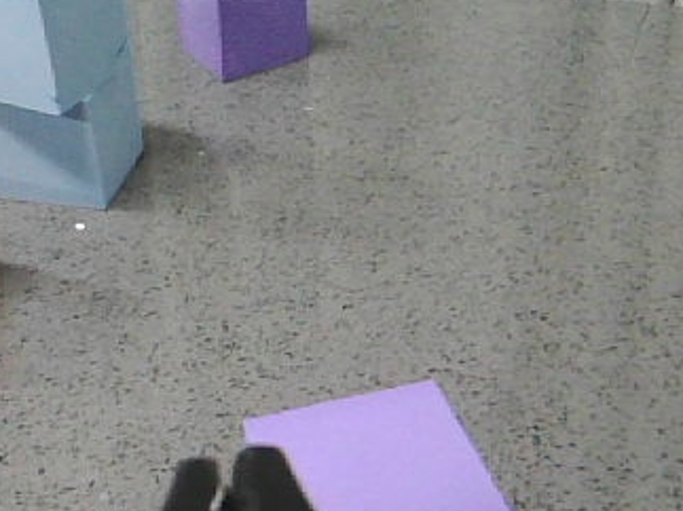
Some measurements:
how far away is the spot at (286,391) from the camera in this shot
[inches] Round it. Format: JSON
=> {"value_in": 16}
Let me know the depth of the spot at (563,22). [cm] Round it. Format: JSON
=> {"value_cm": 67}
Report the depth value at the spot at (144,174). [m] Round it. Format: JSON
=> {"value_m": 0.53}
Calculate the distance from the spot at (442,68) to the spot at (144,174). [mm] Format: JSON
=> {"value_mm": 197}
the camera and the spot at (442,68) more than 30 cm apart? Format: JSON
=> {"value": true}
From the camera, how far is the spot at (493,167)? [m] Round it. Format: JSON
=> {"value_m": 0.54}
